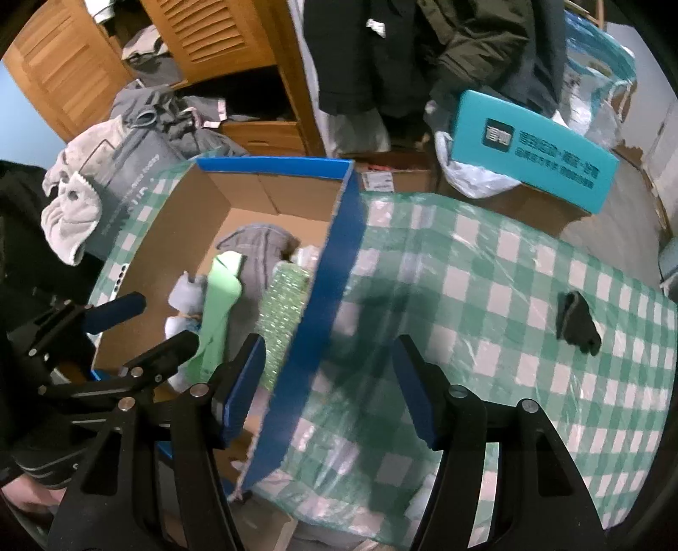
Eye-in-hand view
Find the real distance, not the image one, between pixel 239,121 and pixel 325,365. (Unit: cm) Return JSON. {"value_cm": 91.9}
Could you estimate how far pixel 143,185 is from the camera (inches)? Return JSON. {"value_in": 18.9}
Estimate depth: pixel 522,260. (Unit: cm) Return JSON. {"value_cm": 25.7}
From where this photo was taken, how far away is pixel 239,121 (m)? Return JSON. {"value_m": 0.813}
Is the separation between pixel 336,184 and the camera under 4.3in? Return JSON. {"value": false}
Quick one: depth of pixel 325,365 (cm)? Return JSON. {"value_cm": 26.5}
